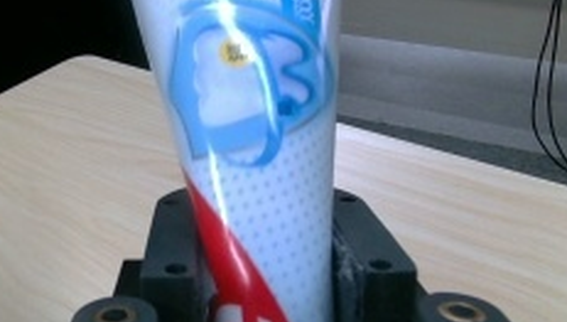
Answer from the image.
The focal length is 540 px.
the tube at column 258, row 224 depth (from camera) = 8.3 centimetres.
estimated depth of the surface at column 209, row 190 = 8.4 centimetres.
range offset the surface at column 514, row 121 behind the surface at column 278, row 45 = 130.3 centimetres.
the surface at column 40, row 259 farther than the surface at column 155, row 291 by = 23.4 centimetres.
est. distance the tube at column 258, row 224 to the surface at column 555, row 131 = 141.0 centimetres.
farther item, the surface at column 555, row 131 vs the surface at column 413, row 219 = The surface at column 555, row 131.
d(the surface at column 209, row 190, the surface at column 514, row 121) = 142.2 centimetres.
